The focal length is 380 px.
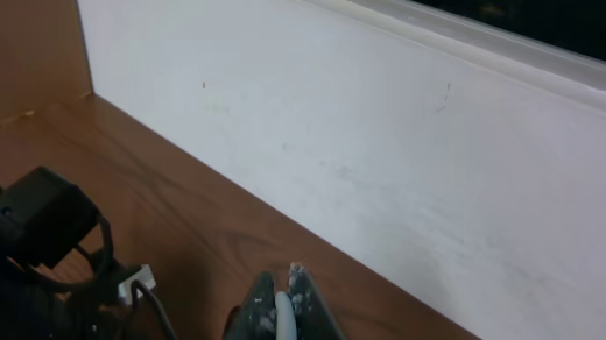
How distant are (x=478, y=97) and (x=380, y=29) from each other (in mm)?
130

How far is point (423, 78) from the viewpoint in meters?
0.439

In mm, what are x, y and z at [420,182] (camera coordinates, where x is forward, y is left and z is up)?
(502, -150, -16)

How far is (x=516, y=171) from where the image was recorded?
431mm

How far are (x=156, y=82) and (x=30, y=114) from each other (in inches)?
12.13

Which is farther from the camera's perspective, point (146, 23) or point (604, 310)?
point (146, 23)

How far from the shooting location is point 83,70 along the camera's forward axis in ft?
2.720

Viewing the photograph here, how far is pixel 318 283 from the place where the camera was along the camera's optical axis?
58.1cm

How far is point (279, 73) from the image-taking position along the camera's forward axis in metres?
0.547

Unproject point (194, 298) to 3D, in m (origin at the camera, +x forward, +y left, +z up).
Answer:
(0.519, 0.154, -0.181)

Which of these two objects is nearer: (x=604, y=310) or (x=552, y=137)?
(x=552, y=137)

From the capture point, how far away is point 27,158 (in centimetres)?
66.6

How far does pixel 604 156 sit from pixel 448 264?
0.230 meters

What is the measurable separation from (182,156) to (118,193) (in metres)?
0.152

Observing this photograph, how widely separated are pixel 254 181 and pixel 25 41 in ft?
1.784

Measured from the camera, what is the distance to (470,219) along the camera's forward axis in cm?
48.9

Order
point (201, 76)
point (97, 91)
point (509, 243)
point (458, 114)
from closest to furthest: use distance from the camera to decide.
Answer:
point (458, 114) → point (509, 243) → point (201, 76) → point (97, 91)

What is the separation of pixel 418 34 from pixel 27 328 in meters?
0.449

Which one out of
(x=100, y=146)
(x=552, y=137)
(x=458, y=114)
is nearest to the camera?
(x=552, y=137)

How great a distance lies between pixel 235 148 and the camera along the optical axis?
673 mm

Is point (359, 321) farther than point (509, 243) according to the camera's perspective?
Yes

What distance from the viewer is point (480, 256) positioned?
50.5cm

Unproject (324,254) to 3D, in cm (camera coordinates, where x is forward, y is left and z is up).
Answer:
(62.5, -3.4, -13.9)
